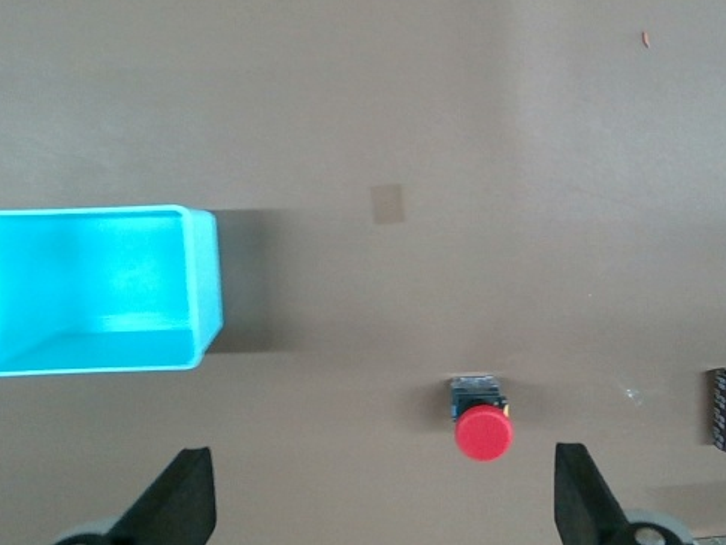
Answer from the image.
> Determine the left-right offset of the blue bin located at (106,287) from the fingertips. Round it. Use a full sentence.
For the fingers to line up with the blue bin located at (106,287), the hand should shift 23 cm to the left.
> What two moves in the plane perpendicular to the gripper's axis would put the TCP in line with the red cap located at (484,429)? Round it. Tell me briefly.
Go 5 cm to the right and 8 cm down.
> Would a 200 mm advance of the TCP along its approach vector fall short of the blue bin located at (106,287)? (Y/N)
Y
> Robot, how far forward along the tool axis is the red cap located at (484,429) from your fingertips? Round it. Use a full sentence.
Measured along the approach axis, the fingertips are short of the red cap located at (484,429) by 21 cm.
